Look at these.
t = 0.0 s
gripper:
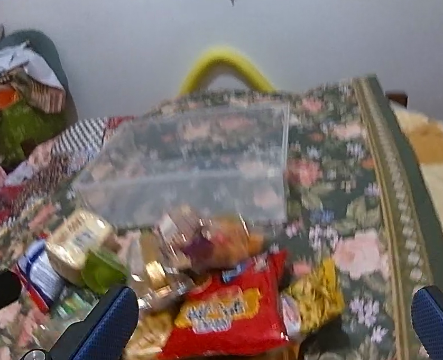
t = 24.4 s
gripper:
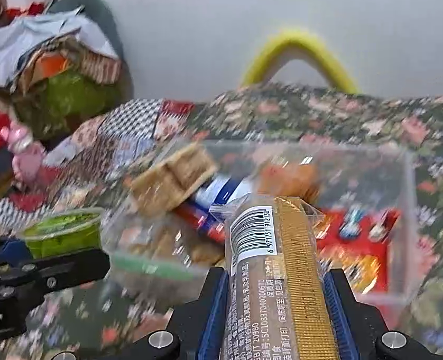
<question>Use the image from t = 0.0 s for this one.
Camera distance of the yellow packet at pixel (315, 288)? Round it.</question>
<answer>The yellow packet at pixel (315, 288) has a depth from the camera of 22 centimetres.</answer>
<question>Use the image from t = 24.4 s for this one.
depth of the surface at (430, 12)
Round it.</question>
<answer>From the lens, the surface at (430, 12) is about 99 centimetres away.</answer>
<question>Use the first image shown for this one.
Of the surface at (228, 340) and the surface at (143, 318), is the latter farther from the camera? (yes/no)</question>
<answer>Yes.</answer>
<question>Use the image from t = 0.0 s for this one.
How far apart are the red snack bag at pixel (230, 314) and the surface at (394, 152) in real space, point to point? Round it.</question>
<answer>The segment joining the red snack bag at pixel (230, 314) and the surface at (394, 152) has a length of 32 centimetres.</answer>
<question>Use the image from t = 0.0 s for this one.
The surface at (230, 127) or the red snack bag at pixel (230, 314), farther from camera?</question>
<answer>Looking at the surface at (230, 127) and the red snack bag at pixel (230, 314), the one further back is the surface at (230, 127).</answer>
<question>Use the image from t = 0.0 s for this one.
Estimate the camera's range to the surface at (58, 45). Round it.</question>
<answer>The depth of the surface at (58, 45) is 157 centimetres.</answer>
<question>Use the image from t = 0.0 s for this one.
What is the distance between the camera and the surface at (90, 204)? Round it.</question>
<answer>The range from the camera to the surface at (90, 204) is 38 centimetres.</answer>
